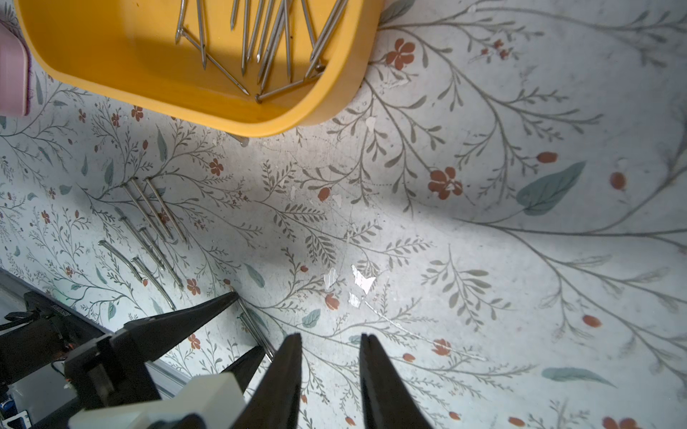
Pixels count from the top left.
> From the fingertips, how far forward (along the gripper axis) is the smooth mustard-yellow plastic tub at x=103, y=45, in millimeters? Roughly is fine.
168 mm
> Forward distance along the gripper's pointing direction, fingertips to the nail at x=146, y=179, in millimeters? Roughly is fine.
167 mm
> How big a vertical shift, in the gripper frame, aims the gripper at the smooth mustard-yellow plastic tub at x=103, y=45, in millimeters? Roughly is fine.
113 mm up
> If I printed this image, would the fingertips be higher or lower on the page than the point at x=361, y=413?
higher
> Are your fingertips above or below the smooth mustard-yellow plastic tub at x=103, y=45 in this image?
below
